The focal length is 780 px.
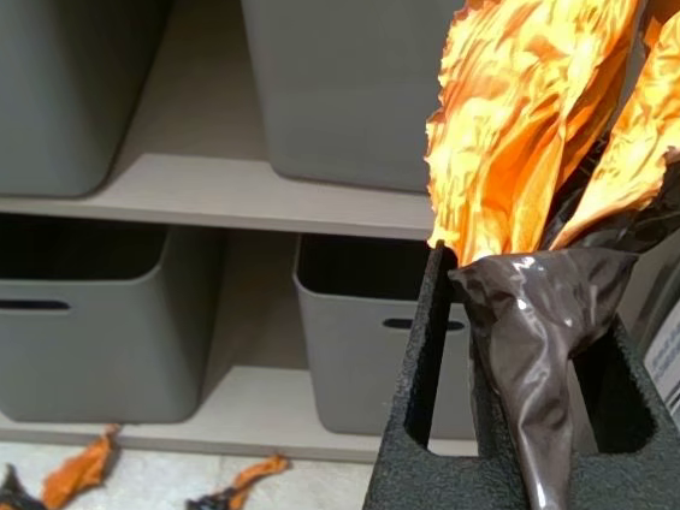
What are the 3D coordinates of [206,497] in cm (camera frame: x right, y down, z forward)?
(-16.1, 29.6, 97.7)

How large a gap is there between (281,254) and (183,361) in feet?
0.994

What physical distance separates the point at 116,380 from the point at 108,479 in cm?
16.2

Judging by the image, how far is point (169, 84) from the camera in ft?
2.550

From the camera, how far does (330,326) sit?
0.789 m

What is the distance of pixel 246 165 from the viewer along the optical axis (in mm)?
711

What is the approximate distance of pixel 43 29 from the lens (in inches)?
21.62

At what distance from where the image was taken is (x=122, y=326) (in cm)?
82.5

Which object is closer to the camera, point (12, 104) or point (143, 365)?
point (12, 104)

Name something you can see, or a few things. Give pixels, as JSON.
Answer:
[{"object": "dark shiny wrapper", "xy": [614, 36]}]

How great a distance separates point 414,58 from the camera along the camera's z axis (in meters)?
0.557

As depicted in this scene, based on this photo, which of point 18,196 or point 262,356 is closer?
point 18,196

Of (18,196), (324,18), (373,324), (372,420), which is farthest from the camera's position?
(372,420)

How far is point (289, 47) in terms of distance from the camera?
56.8 centimetres

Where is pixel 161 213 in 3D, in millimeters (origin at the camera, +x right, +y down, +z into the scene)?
(-150, -35, 682)

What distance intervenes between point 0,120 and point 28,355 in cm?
35.0

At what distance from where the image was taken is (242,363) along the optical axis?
1065mm

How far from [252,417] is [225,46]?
46.5 cm
